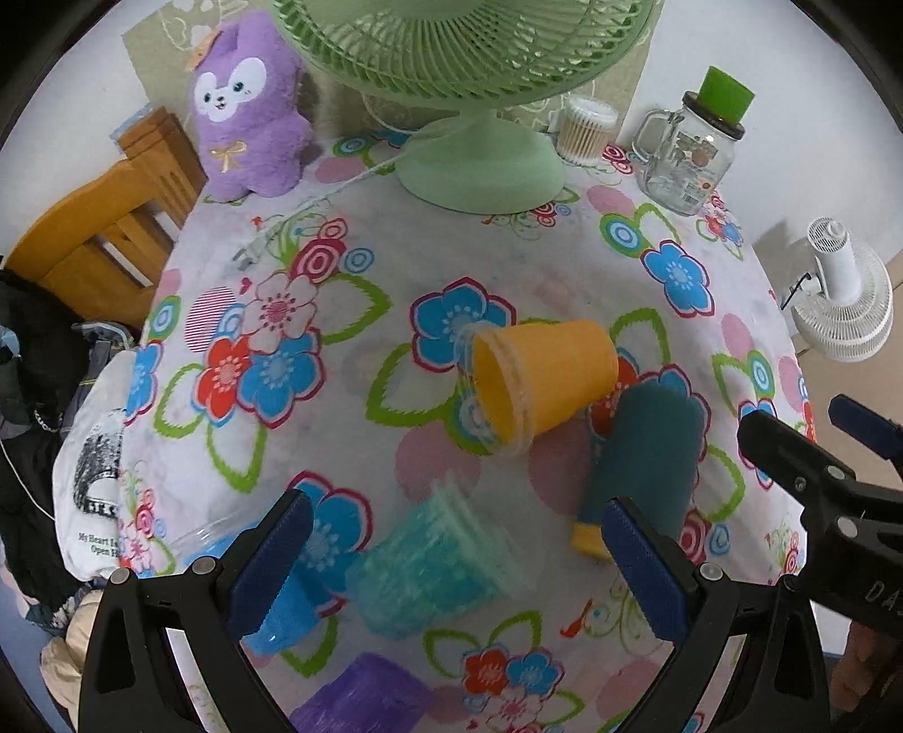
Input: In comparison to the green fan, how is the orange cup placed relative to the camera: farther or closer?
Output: Closer.
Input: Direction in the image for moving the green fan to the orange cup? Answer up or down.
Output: Down.
